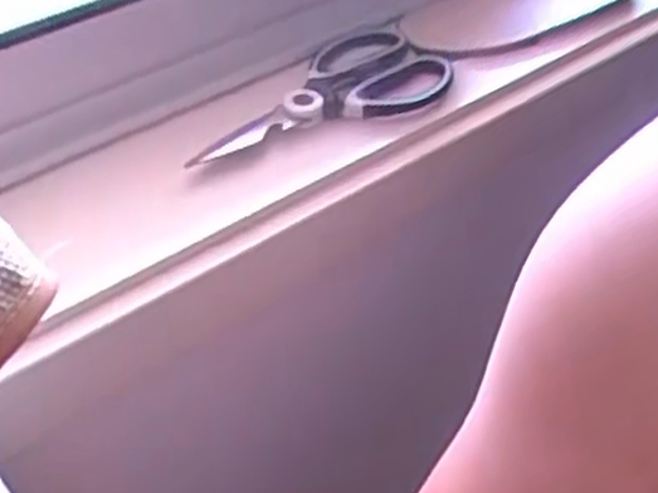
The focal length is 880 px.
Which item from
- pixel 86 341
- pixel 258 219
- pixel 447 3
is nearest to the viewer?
pixel 86 341

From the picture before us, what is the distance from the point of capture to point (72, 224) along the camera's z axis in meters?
0.606

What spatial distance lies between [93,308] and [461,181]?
0.241m

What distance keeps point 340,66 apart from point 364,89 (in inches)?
1.15

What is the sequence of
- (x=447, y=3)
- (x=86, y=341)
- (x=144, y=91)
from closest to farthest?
1. (x=86, y=341)
2. (x=144, y=91)
3. (x=447, y=3)

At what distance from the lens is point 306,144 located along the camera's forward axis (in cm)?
51.0

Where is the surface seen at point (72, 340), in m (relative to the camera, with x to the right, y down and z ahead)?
(-0.124, 0.045, 0.425)

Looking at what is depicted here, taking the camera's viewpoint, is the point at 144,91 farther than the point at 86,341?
Yes

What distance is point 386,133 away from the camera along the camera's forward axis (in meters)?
0.524

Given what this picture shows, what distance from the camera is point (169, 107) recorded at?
55.3cm

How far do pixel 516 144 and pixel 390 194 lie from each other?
0.110 meters

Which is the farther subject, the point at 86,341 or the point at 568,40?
the point at 568,40

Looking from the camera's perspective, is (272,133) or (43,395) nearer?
(43,395)

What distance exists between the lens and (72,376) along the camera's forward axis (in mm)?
450

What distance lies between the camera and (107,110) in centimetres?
50.7

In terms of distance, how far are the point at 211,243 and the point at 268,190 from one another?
7.0cm

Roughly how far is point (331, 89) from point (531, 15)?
176 mm

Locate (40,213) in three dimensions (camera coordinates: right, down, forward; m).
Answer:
(-0.190, -0.022, 0.581)

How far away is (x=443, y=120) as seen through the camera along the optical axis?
21.08 inches

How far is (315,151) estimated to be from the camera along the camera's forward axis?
51.2 centimetres

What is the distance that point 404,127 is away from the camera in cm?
52.7

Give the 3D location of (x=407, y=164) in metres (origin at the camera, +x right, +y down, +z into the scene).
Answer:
(0.045, -0.048, 0.516)

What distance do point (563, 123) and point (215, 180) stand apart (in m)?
0.243
